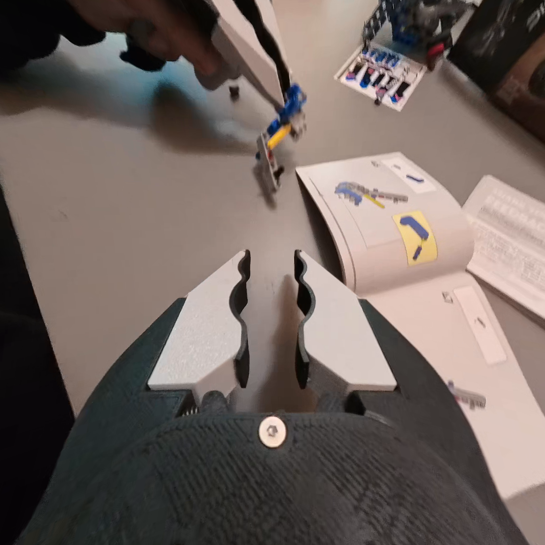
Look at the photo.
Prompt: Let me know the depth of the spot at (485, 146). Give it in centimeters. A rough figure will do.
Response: 23

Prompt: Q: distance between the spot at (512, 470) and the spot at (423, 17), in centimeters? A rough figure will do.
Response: 39

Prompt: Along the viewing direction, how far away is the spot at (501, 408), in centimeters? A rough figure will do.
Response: 15

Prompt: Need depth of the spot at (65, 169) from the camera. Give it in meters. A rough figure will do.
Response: 0.19

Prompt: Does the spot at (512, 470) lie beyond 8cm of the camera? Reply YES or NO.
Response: YES

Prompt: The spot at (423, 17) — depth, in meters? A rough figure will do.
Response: 0.23

